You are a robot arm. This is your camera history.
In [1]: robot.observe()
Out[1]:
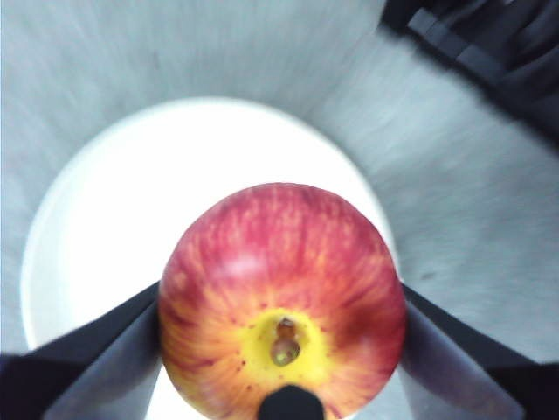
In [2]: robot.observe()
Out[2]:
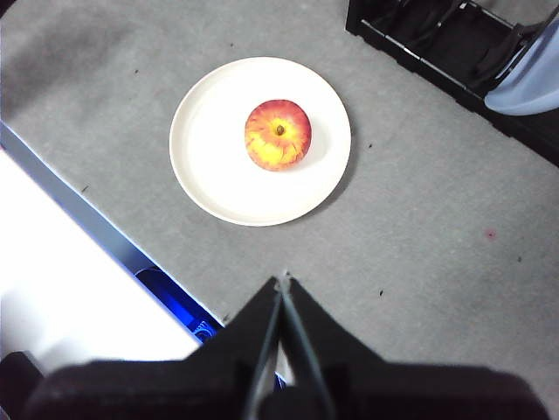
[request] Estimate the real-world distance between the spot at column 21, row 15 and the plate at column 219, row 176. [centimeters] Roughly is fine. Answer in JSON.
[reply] {"value_cm": 36}
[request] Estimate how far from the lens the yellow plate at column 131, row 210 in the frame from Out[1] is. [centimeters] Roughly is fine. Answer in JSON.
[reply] {"value_cm": 25}
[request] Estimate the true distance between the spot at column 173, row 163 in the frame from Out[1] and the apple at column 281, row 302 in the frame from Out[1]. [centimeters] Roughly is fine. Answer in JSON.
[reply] {"value_cm": 18}
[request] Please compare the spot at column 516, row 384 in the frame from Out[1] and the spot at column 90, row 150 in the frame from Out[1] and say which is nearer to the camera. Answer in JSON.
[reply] {"value": "spot at column 516, row 384 in the frame from Out[1]"}
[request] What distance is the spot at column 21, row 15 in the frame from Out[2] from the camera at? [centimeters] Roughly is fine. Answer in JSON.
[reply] {"value_cm": 52}
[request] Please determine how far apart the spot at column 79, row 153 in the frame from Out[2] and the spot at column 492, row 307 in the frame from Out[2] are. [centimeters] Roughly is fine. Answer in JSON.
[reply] {"value_cm": 48}
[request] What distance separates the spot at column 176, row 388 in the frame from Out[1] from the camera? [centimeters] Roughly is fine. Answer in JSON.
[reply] {"value_cm": 10}
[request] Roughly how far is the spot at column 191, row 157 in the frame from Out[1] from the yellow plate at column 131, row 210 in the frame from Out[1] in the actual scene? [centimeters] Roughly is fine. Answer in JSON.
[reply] {"value_cm": 5}
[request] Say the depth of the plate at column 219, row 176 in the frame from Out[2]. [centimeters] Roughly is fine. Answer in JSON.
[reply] {"value_cm": 45}
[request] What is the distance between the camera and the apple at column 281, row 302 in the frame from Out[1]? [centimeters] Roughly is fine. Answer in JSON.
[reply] {"value_cm": 9}
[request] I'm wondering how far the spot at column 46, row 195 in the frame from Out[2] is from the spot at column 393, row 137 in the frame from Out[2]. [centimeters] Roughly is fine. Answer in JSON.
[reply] {"value_cm": 40}
